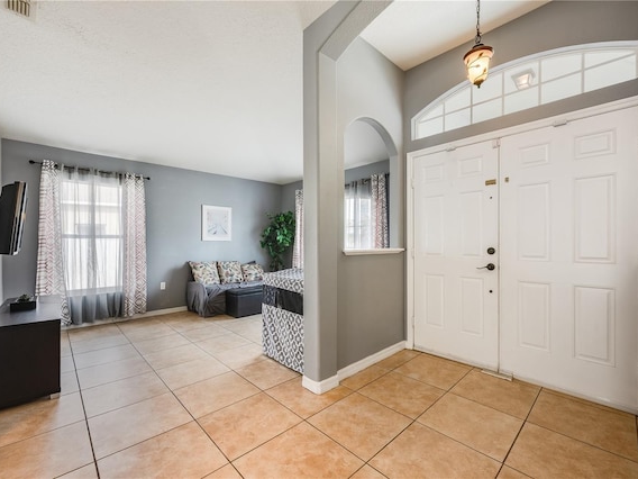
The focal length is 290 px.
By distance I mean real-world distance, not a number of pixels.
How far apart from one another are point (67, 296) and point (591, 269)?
6079 mm

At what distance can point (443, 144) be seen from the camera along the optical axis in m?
2.80

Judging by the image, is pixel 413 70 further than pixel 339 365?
Yes

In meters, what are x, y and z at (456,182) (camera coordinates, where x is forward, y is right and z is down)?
(2.71, 1.34, -0.55)

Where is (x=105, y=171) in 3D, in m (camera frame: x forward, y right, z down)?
(4.60, -3.32, -1.06)

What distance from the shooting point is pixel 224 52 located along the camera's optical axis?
236cm

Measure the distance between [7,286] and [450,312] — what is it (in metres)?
5.54

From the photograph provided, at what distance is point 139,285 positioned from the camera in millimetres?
4835

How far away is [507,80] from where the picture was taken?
96.7 inches

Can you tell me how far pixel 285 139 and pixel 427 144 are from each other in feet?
6.81

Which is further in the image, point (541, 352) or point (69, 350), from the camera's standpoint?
point (69, 350)

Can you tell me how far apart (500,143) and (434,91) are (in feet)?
3.00

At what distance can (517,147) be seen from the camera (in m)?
2.34

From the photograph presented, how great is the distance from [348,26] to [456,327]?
8.97 feet

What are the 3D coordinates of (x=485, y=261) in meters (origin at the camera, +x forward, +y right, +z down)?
(2.54, 1.53, 0.20)

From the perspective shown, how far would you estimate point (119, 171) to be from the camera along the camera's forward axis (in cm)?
477

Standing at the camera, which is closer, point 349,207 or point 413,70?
point 413,70

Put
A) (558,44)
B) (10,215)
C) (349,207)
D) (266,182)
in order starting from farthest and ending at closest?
(266,182)
(349,207)
(10,215)
(558,44)

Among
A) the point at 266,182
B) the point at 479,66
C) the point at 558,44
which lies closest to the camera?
the point at 479,66

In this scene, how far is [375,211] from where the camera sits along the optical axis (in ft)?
16.2

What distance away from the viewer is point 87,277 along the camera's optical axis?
14.6 ft

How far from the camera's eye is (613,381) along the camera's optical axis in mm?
1918

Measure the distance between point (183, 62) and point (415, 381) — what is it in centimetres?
333
